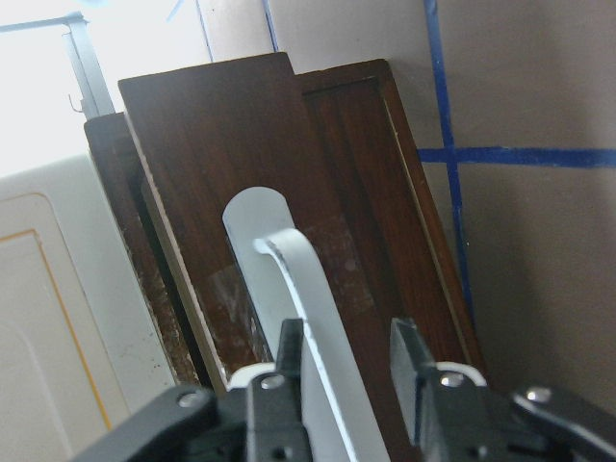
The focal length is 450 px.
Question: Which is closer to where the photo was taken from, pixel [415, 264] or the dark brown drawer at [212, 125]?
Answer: The dark brown drawer at [212, 125].

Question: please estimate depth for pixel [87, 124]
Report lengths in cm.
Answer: About 24.5 centimetres.

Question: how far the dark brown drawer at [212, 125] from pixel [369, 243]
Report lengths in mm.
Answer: About 143 millimetres.

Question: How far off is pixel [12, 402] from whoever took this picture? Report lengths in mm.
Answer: About 227 millimetres.

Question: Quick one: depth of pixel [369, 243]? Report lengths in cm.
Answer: About 30.5 centimetres.

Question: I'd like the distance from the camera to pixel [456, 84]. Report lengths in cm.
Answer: About 27.0 centimetres.

